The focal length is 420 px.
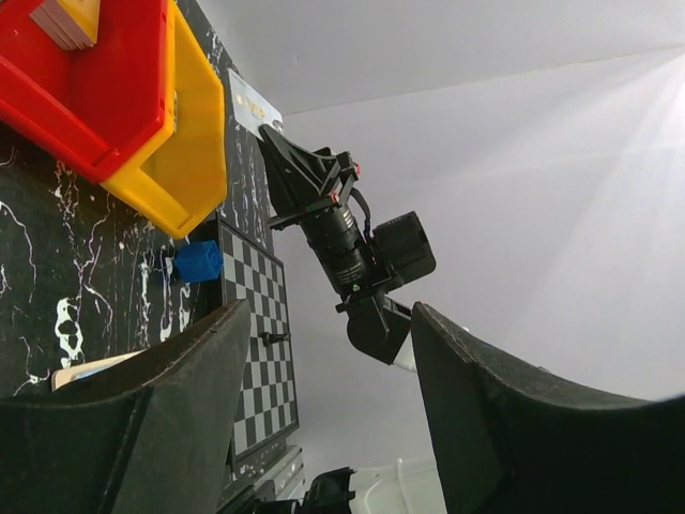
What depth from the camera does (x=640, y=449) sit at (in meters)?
0.043

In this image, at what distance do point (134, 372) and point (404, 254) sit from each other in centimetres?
40.0

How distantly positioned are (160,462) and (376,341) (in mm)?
393

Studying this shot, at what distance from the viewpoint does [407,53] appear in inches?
33.58

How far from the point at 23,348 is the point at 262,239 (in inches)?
22.54

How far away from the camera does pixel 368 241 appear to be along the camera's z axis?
472 millimetres

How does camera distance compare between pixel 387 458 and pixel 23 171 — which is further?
pixel 387 458

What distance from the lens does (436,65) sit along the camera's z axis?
2.931ft

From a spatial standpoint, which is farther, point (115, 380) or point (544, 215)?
point (544, 215)

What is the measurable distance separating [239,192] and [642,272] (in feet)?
2.447

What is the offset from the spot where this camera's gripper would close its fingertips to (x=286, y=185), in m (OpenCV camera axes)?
(-0.044, -0.089, 0.249)

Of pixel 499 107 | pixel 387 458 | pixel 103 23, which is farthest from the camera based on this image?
pixel 499 107

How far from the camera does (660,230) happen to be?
0.773 metres

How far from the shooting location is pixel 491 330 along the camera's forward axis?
0.795 meters

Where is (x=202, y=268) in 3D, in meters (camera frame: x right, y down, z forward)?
(-0.143, 0.009, 0.454)

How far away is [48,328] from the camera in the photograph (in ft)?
0.914

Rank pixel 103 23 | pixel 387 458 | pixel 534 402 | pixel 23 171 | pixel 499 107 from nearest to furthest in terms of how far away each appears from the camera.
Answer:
pixel 534 402 → pixel 23 171 → pixel 103 23 → pixel 387 458 → pixel 499 107

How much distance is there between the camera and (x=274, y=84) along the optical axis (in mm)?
915

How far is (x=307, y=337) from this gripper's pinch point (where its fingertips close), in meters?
0.717

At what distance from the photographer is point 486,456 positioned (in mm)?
77

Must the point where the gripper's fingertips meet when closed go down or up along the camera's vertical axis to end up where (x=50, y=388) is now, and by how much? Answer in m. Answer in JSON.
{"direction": "down", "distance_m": 0.066}

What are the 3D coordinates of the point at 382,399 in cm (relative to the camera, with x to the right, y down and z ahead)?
(9.3, 27.1, 81.2)

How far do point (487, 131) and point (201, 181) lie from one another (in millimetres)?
685

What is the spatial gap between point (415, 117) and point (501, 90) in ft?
0.634

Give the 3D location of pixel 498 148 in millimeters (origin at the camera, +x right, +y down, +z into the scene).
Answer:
(345, -236, 880)

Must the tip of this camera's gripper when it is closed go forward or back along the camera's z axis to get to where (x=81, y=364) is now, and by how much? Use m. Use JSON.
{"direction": "forward", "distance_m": 0.151}

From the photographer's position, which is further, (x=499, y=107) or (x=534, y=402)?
(x=499, y=107)
